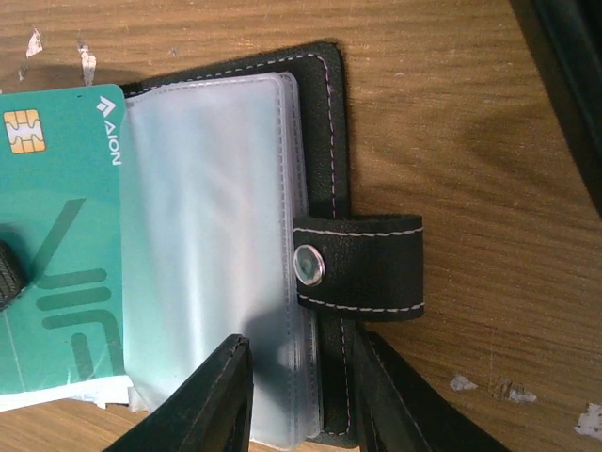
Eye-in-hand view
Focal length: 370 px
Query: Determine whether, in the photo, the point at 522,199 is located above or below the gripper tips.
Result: above
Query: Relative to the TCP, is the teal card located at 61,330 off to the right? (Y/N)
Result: N
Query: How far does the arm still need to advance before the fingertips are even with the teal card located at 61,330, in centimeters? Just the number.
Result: 1.0
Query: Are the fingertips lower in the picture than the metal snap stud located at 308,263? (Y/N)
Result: Y
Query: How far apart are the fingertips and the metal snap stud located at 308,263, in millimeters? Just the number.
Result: 28
